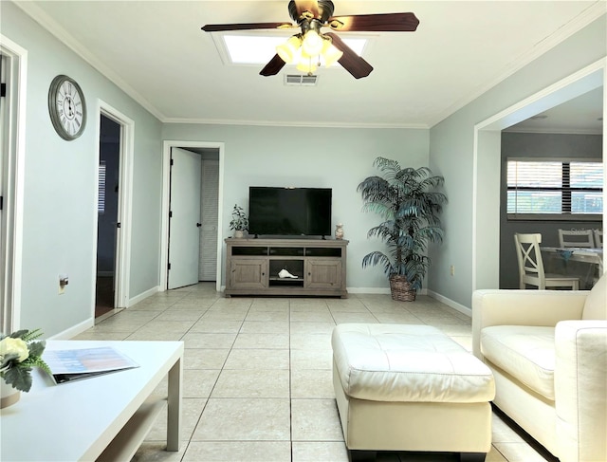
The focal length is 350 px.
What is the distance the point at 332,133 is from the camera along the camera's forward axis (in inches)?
203

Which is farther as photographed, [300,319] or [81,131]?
[300,319]

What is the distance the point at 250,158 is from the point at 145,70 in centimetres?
195

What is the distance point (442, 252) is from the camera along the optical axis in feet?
15.3

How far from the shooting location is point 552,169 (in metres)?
5.29

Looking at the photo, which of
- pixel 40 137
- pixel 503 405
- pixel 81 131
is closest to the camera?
pixel 503 405

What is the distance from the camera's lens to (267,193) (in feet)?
16.1

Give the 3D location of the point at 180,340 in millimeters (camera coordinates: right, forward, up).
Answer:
(-992, 2848, -880)

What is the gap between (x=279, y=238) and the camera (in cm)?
517

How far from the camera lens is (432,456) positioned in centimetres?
147

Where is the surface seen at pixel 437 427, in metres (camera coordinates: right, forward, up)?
(0.52, 1.36, -0.76)

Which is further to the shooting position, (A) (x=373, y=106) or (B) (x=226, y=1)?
(A) (x=373, y=106)

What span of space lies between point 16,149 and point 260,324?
2326 millimetres

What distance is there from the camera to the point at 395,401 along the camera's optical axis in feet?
4.45

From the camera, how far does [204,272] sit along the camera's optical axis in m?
6.17

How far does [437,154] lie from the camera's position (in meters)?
4.88

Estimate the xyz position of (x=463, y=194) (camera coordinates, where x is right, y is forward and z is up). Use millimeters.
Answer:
(1871, 4129, 422)

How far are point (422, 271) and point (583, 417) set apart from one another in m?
3.59

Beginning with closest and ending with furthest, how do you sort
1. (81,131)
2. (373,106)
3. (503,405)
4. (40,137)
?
(503,405) < (40,137) < (81,131) < (373,106)

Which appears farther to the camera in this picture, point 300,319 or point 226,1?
point 300,319

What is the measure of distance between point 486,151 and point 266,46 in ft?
8.26

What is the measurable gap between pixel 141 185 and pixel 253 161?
1.56m

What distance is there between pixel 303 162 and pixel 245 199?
1.02 metres
